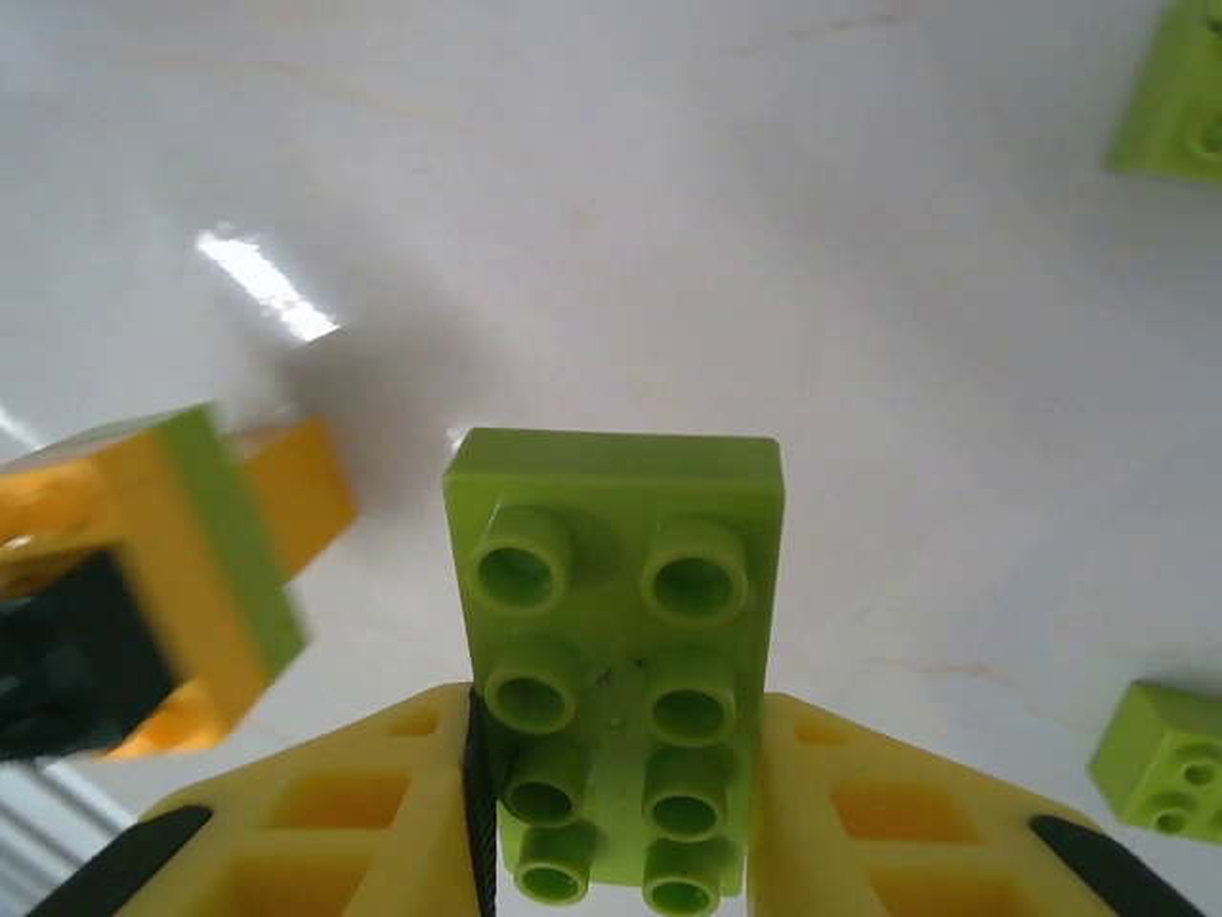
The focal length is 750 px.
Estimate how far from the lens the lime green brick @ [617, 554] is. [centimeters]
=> 7.2
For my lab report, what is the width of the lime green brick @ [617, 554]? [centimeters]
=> 3.1
